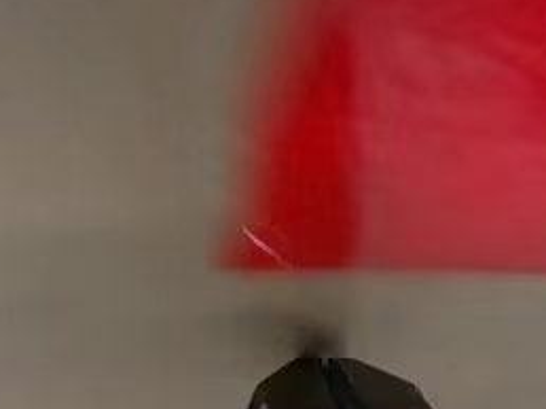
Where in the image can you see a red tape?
[504, 47]

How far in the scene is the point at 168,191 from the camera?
70 mm

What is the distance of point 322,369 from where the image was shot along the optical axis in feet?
0.265

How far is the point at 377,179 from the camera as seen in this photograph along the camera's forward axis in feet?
0.239

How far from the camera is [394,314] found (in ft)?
0.290

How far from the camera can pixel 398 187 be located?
7.4 centimetres

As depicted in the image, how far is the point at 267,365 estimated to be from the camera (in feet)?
0.297

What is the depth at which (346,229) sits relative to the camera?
77 mm
